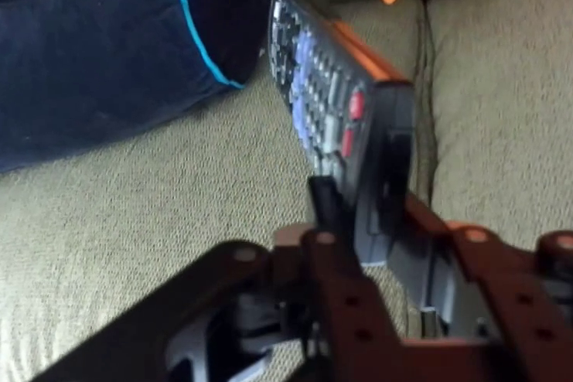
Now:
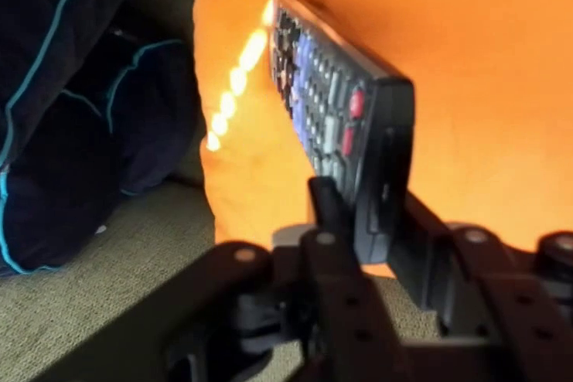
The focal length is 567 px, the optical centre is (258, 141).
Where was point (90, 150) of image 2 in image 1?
out of view
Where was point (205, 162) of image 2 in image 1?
out of view
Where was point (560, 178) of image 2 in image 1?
out of view
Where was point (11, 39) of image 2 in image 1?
out of view
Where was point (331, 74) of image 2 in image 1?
moved
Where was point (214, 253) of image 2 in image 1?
on the gripper
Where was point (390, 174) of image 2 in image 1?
on the gripper
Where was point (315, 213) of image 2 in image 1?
on the gripper
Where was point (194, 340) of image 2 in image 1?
on the gripper
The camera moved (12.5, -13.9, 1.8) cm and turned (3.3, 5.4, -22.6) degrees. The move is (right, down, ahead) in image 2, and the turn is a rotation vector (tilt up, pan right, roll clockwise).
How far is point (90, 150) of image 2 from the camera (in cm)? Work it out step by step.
Same point in image 1: out of view, so can't triangulate
Estimated depth ~ 45.7 cm
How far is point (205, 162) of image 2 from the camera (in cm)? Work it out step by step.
Same point in image 1: out of view, so can't triangulate
Estimated depth ~ 40.8 cm
